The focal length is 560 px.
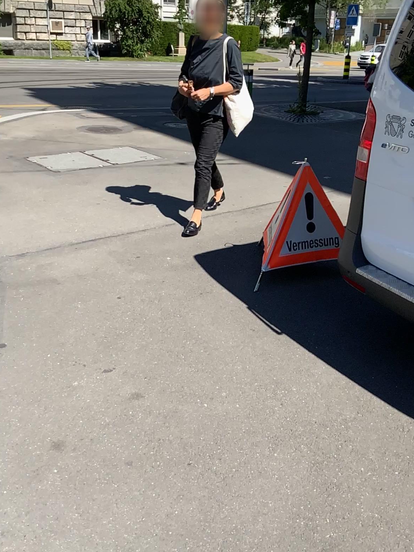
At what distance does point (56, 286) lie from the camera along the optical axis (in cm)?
318

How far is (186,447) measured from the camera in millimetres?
2018

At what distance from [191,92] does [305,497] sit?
309cm

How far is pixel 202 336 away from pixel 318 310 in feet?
2.40

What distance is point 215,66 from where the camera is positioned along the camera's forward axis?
13.4 ft

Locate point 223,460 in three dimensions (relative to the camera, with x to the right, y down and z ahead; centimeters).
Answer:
(6, 64, 196)

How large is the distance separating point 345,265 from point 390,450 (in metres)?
0.91

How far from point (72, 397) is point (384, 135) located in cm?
167

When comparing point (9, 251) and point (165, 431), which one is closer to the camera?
point (165, 431)

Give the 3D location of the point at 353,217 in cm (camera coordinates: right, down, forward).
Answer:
(68, -27, 263)

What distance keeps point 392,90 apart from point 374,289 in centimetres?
84

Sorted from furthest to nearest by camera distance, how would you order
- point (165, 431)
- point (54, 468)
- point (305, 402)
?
point (305, 402), point (165, 431), point (54, 468)

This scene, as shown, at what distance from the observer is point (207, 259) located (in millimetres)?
3672

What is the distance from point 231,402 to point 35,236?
2243 millimetres

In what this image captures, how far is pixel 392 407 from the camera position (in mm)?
2290

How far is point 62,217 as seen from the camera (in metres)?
4.31

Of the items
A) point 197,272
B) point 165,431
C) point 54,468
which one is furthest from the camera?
point 197,272

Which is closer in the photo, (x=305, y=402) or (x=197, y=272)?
(x=305, y=402)

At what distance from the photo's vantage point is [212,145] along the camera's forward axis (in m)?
4.11

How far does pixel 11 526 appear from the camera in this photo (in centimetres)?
167

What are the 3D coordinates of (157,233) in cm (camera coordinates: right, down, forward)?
(-36, -31, 411)

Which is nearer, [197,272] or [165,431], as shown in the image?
[165,431]

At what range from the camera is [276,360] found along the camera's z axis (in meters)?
2.58
